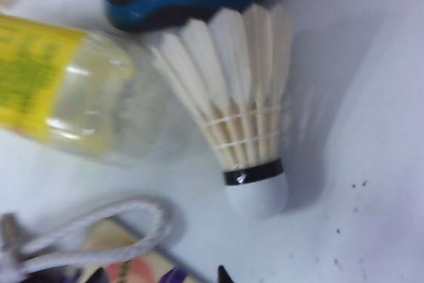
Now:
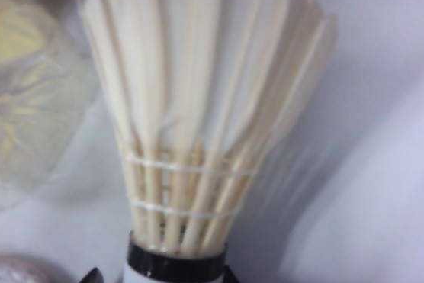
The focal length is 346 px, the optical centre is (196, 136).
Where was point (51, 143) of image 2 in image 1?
[149, 126]
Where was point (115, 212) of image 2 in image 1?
[195, 161]
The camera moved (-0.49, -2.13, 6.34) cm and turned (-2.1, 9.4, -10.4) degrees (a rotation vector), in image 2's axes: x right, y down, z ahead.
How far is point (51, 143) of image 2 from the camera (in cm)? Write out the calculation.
In image 1: (149, 126)
Lens distortion: small
Without the rotation = (149, 126) rotated by (2.1, -9.4, 10.4) degrees = (93, 99)
Disparity in y = 99 - 143 = -44 px
Pixels from centre = 99 - 136 = -37 px
Depth = (focal length × move down - pixels from centre × move ahead) / disparity = (346 × (-2.13) - (-37) × 6.34) / (-44) = (-736.98 - (-234.58)) / (-44) = -502.4 / (-44) = 11.4 cm
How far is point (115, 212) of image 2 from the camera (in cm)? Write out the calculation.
In image 1: (195, 161)
Lens distortion: small
Without the rotation = (195, 161) rotated by (2.1, -9.4, 10.4) degrees = (135, 143)
Disparity in y = 143 - 212 = -69 px
Pixels from centre = 143 - 136 = 7 px
Depth = (focal length × move down - pixels from centre × move ahead) / disparity = (346 × (-2.13) - 7 × 6.34) / (-69) = (-736.98 - 44.38) / (-69) = -781.36 / (-69) = 11.3 cm
